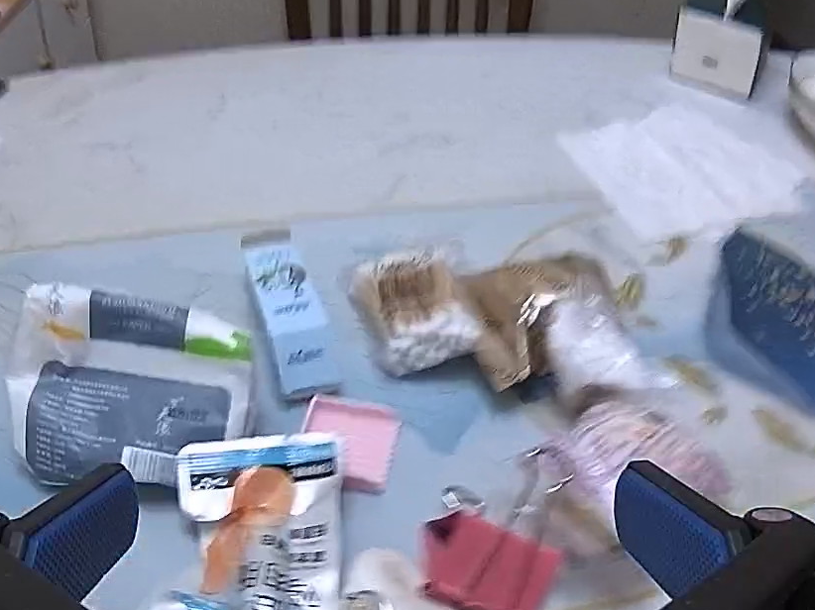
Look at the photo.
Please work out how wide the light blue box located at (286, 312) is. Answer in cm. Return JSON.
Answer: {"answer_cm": 3}
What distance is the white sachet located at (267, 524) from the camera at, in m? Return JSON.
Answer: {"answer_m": 0.28}
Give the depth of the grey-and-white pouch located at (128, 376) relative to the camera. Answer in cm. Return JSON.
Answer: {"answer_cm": 32}
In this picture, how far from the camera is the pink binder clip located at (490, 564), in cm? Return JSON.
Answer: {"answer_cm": 26}
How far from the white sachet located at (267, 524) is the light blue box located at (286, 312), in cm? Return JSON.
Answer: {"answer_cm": 12}
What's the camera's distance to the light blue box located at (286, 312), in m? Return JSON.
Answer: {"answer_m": 0.36}
